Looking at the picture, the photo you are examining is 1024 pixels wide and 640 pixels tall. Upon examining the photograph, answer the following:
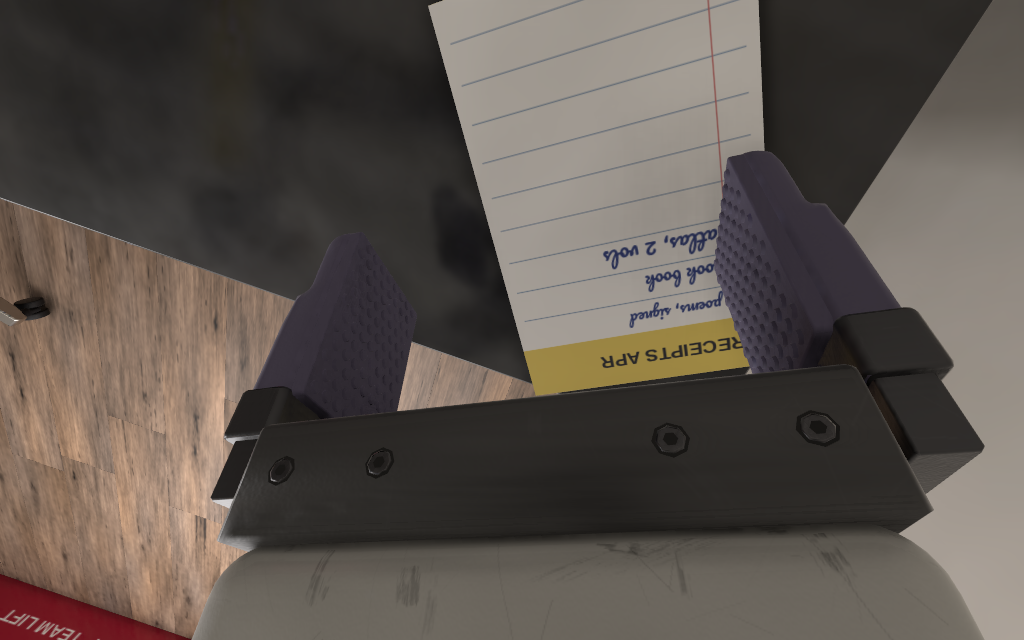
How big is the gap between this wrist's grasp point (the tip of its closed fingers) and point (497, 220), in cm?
3.5

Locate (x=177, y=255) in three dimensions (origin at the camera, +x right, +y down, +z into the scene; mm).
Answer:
(-143, -28, 191)

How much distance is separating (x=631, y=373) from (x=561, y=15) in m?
0.12

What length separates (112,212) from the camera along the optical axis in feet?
0.61

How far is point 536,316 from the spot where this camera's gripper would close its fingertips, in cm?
4.6

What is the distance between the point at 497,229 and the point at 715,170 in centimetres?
7.3

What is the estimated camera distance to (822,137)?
14.0 centimetres

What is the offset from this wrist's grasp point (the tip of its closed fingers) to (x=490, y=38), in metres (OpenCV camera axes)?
(-0.016, -0.065, 0.006)

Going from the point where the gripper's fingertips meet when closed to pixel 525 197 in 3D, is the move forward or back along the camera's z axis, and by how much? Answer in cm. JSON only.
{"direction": "forward", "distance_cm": 2.4}

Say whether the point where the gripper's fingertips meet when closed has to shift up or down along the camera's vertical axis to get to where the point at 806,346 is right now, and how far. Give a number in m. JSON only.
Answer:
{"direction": "down", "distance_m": 0.025}

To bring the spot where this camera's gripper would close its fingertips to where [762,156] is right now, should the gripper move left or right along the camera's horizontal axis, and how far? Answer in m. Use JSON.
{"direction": "right", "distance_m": 0.047}

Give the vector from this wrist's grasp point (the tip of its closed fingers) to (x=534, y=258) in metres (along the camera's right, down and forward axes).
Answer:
(-0.001, -0.002, 0.032)

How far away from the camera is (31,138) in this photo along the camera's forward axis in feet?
0.59

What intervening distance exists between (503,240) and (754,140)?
85mm

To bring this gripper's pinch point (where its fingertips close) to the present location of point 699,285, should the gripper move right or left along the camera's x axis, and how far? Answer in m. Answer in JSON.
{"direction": "right", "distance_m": 0.057}

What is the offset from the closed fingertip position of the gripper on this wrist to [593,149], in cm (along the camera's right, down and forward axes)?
(1.7, -3.4, 1.4)

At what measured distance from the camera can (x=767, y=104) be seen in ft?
0.46

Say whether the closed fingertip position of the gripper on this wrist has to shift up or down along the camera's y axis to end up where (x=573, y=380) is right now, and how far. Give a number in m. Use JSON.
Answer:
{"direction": "down", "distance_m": 0.045}

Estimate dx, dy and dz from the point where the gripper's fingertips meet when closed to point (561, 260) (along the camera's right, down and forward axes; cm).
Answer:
(0.9, -0.1, 3.1)

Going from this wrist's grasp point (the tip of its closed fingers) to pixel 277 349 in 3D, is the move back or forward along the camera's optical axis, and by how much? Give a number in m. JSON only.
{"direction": "back", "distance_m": 0.027}
